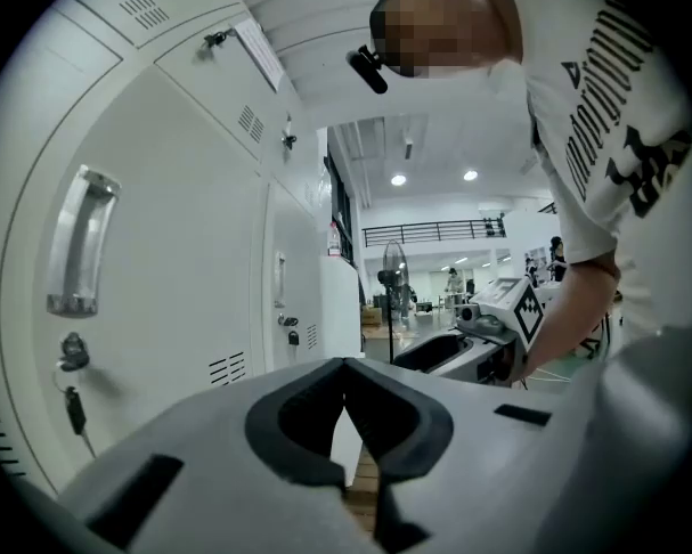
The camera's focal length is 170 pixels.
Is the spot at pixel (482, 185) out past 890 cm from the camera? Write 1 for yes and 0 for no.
0

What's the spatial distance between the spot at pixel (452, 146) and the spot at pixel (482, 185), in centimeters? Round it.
247 cm.

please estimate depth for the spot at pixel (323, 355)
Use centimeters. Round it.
55 cm.

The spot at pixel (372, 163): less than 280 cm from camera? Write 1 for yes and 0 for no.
0

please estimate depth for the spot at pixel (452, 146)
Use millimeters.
3862 mm.

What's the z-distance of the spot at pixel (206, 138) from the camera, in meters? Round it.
0.16 m.

